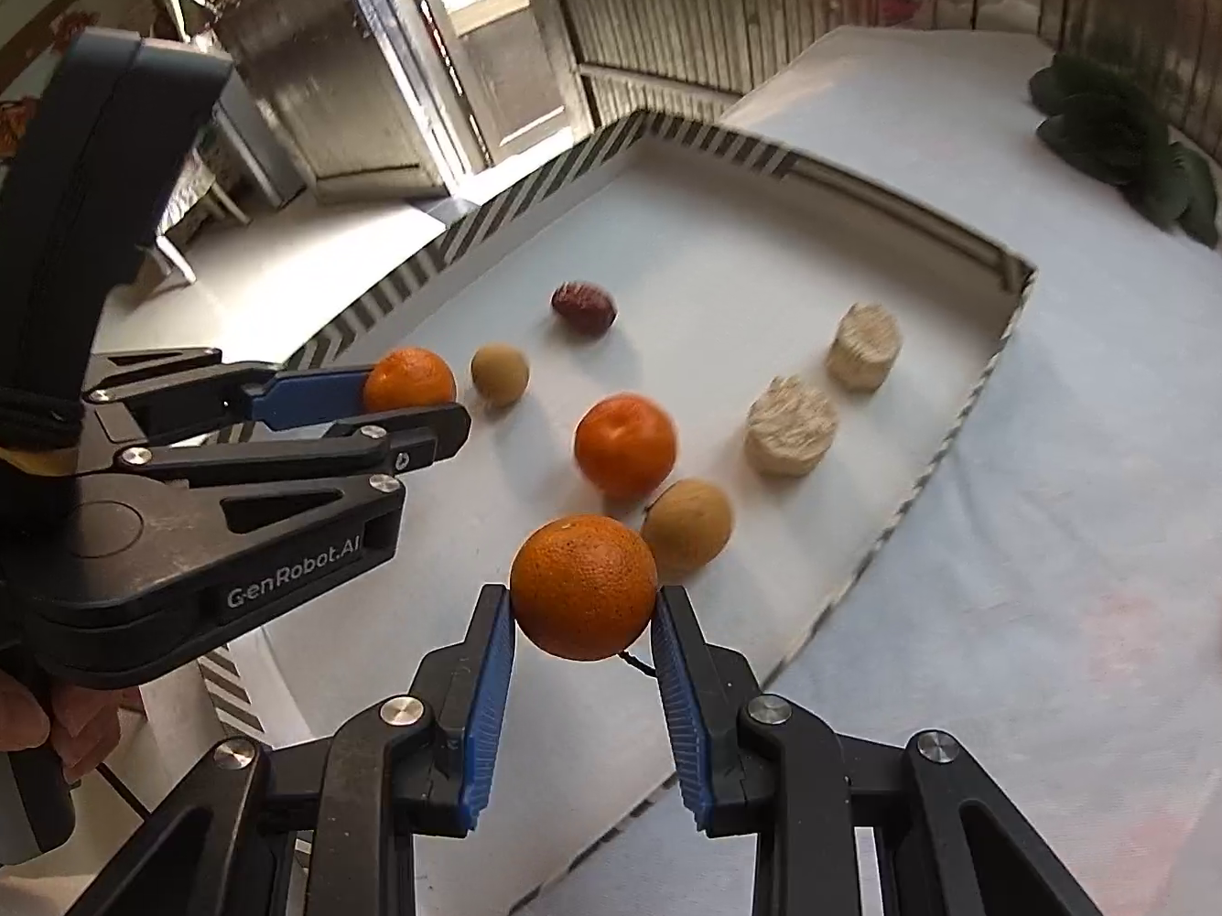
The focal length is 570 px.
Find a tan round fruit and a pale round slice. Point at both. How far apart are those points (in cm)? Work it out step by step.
Tan round fruit: pixel (686, 528), depth ≈ 16.1 cm
Pale round slice: pixel (794, 420), depth ≈ 17.2 cm
Difference across the image ≈ 5.0 cm
Depth difference = 17.2 − 16.1 = 1.1 cm
Distance = √(difference across the image² + depth difference²) = √(5.0² + 1.1²) = 5.1 cm
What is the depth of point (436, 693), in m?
0.084
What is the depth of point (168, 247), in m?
2.043
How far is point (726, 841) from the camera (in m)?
0.132
